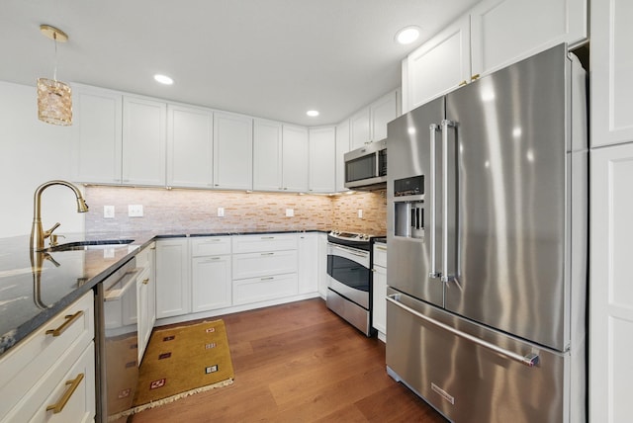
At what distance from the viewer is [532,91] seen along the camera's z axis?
1.01 metres

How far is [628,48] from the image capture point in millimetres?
917

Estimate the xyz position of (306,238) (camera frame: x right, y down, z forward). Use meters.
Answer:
(-0.14, 0.36, 3.29)

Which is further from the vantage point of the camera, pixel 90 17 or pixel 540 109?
pixel 90 17

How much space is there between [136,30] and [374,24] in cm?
158

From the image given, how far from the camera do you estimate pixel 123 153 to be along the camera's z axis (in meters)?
2.55

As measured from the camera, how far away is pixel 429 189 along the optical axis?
1388 mm

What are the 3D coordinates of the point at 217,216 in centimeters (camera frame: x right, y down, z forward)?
(-129, 7, 322)

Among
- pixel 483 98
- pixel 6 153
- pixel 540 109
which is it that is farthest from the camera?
pixel 6 153

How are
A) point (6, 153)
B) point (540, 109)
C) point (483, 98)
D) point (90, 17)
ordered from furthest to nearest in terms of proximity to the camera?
point (6, 153) > point (90, 17) > point (483, 98) > point (540, 109)

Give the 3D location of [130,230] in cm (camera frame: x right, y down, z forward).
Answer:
(-209, 22, 279)

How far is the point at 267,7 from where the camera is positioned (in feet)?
4.87

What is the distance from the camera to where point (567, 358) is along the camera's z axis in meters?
0.95

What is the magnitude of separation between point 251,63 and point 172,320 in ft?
8.65

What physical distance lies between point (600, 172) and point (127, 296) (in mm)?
2232

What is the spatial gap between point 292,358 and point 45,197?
289 cm

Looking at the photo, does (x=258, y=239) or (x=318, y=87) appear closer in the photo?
(x=318, y=87)

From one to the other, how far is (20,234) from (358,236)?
3.33 metres

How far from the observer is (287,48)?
187 centimetres

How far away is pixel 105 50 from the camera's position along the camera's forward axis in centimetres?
189

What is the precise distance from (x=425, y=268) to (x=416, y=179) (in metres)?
0.53

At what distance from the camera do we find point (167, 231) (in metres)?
2.95
